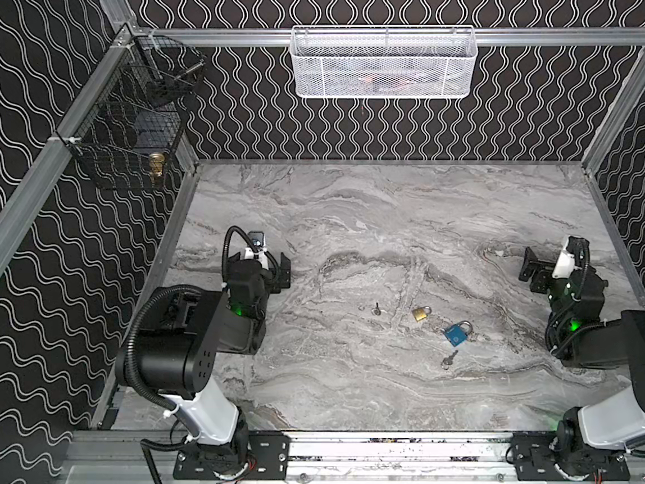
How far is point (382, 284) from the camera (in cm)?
98.2
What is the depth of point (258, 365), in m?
0.87
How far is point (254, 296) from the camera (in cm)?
76.4
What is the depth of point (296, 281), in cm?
98.4
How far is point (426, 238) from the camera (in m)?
1.06
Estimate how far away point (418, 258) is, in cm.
102.1
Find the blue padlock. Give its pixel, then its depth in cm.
(458, 334), 89.9 cm
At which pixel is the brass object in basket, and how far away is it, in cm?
(155, 158), 82.2 cm
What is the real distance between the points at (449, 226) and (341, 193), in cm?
30.3
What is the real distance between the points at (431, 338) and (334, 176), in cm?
52.3
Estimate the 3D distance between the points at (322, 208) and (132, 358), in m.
0.69
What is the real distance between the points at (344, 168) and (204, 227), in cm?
41.2
